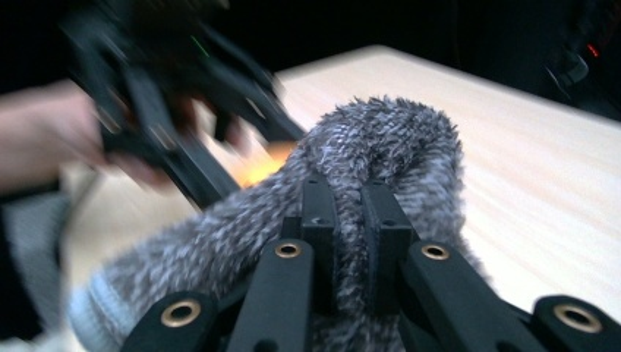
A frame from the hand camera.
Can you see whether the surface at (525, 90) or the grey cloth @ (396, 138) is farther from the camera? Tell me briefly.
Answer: Farther: the surface at (525, 90)
